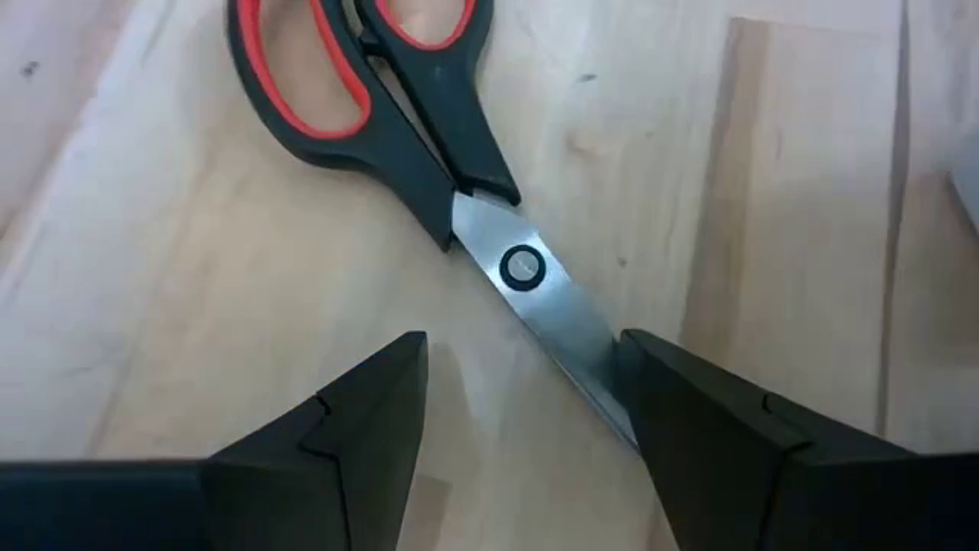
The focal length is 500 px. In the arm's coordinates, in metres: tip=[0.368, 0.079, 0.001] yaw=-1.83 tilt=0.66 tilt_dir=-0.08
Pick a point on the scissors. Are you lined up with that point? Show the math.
Scissors: at (456, 196)
Where the gripper would land if lowered straight down: (536, 361)
Offset right in the image ~ -0.018 m
Offset up in the image ~ 0.039 m
Image right, in the arm's axes = (cos(yaw), sin(yaw)) = (cos(-1.83), sin(-1.83)) = (-0.256, -0.967)
Image up, in the arm's axes = (-sin(yaw), cos(yaw)) = (0.967, -0.256)
Move = offset right * image right + offset up * image up = -0.018 * (-0.256, -0.967) + 0.039 * (0.967, -0.256) = (0.042, 0.007) m
Target = tip + move = (0.368, 0.079) + (0.042, 0.007) = (0.410, 0.086) m
Length of the move = sqrt(0.042**2 + 0.007**2) = 0.043 m
Lined up (within 0.02 m)? 0.043 >= 0.02, so no
